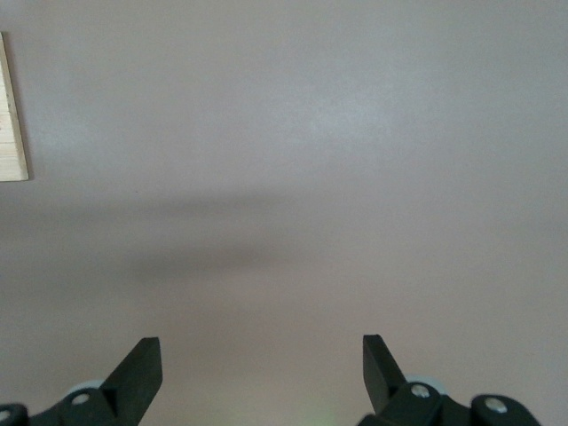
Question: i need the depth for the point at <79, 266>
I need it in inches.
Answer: 24.6 in

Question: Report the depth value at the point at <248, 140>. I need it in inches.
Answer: 22.9 in

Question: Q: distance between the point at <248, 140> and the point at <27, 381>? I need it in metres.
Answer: 0.640 m

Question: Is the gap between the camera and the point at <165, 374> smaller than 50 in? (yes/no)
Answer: yes

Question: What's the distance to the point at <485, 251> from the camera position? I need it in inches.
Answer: 24.1 in

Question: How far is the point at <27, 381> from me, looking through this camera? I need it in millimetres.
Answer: 669 mm

